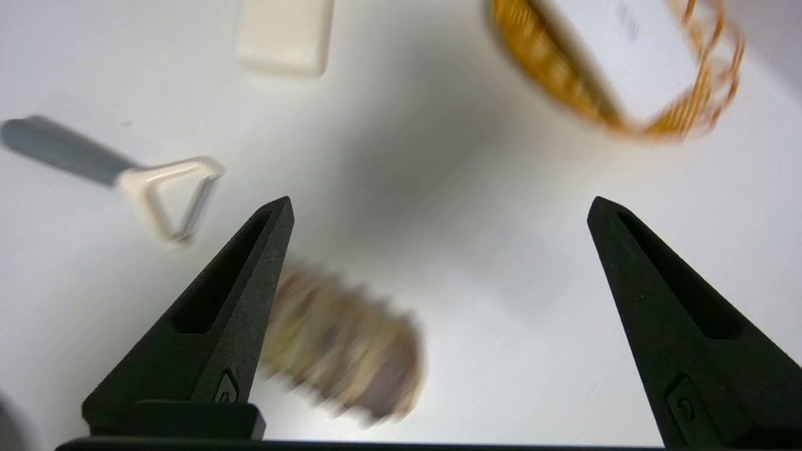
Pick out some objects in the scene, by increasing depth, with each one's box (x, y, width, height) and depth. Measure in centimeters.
- brown striped hair clip: [261, 263, 162, 157]; 25.8 cm
- gray vegetable peeler: [0, 116, 224, 131]; 27.4 cm
- white eraser: [532, 0, 167, 126]; 27.4 cm
- white eraser: [236, 0, 97, 76]; 28.2 cm
- yellow wicker basket: [492, 0, 253, 140]; 31.5 cm

